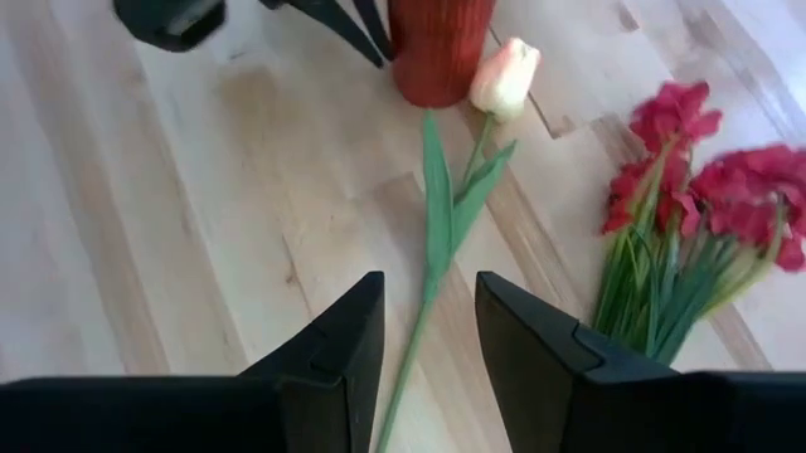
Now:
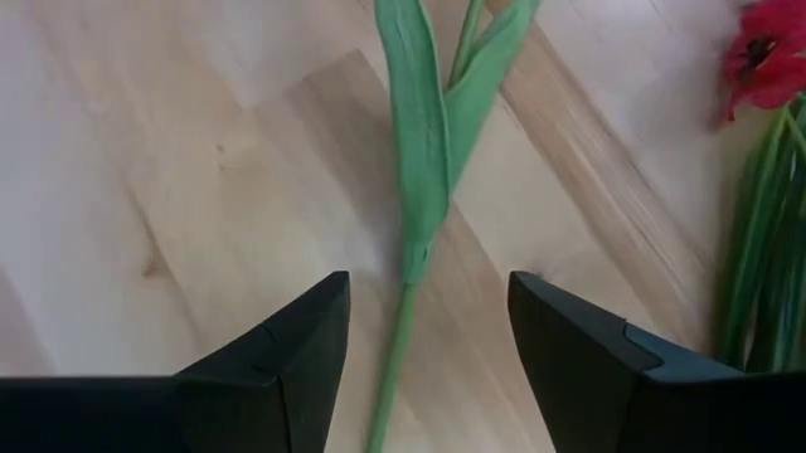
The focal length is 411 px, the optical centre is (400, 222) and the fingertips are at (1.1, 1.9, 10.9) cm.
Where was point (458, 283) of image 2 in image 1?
[452, 305]
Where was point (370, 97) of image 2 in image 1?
[415, 199]
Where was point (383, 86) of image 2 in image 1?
[422, 193]
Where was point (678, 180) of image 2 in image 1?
[574, 260]
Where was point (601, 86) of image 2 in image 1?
[540, 205]
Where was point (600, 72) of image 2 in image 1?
[540, 197]
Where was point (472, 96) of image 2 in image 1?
[469, 208]
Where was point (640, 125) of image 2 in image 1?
[559, 228]
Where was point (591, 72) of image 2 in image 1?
[535, 196]
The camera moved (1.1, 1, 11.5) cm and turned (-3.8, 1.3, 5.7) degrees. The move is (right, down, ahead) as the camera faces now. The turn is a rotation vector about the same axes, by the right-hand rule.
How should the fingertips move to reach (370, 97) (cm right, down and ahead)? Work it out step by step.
Match in image 1: (415, 199)
Lens distortion: small
Without the rotation = (415, 199) rotated by (3.8, -1.3, -5.7) degrees = (402, 171)
Parallax in y = 171 - 97 = 74 px
Pixels from centre = 171 - 222 = -51 px
Depth = (focal length · move down - pixels from centre · move ahead) / parallax = (411 · 1 - (-51) · 11.5) / 74 = (411 - (-586.5)) / 74 = 997.5 / 74 = 13.5 cm
Right of the camera = (x - centre x) · depth / focal length = (370 - 400) · 13.5 / 411 = -1.0 cm
Down from the camera = (y - centre y) · depth / focal length = (97 - 222) · 13.5 / 411 = -4.1 cm
Offset = (right, down, depth) - fingertips = (-1.0, -4.1, 13.5) - (1.1, 1.9, 10.9) = (-2.1, -6.0, 2.6) cm
Would closing now pinch that exact spot? no
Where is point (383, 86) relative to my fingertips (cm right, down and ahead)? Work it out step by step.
Match in image 1: (422, 193)
Lens distortion: small
Without the rotation = (422, 193) rotated by (3.8, -1.3, -5.7) degrees = (408, 164)
Parallax in y = 164 - 86 = 78 px
Pixels from centre = 164 - 222 = -58 px
Depth = (focal length · move down - pixels from centre · move ahead) / parallax = (411 · 1 - (-58) · 11.5) / 78 = (411 - (-667)) / 78 = 1078 / 78 = 13.8 cm
Right of the camera = (x - centre x) · depth / focal length = (383 - 400) · 13.8 / 411 = -0.6 cm
Down from the camera = (y - centre y) · depth / focal length = (86 - 222) · 13.8 / 411 = -4.6 cm
Offset = (right, down, depth) - fingertips = (-0.6, -4.6, 13.8) - (1.1, 1.9, 10.9) = (-1.7, -6.5, 2.9) cm
Would closing now pinch that exact spot? no
